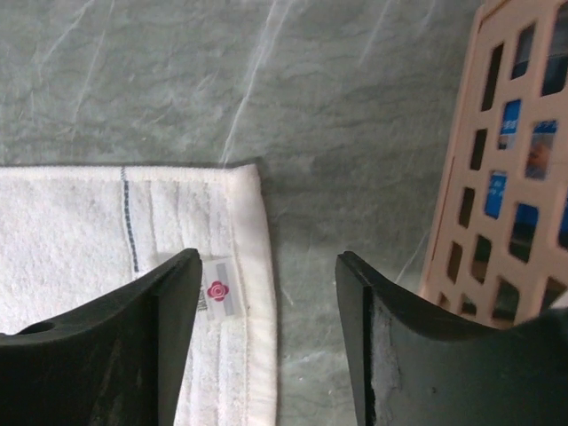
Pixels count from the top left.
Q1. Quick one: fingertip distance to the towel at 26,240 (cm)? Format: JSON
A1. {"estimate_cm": 14.0}

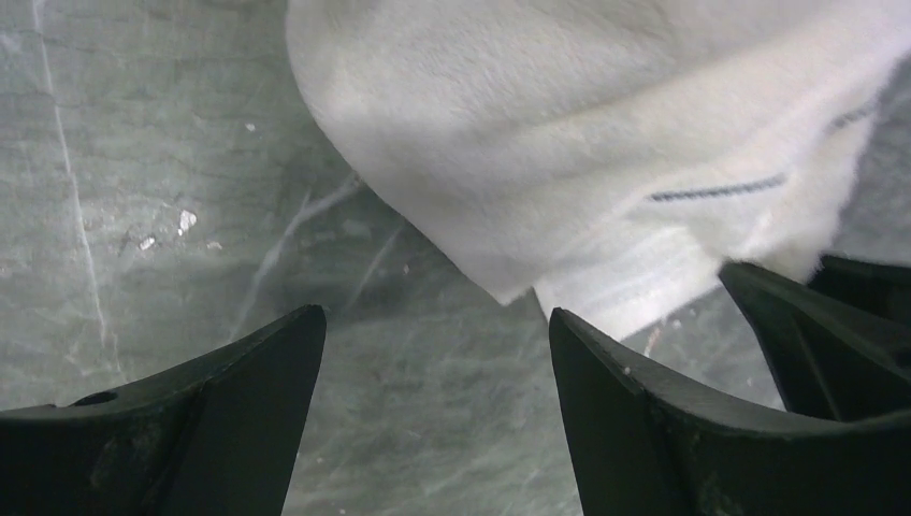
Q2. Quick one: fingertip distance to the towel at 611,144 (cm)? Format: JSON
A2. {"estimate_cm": 7.7}

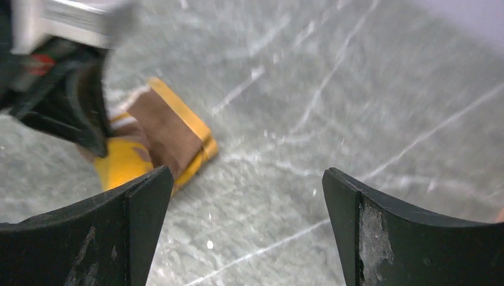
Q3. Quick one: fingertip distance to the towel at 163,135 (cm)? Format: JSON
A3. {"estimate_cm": 18.2}

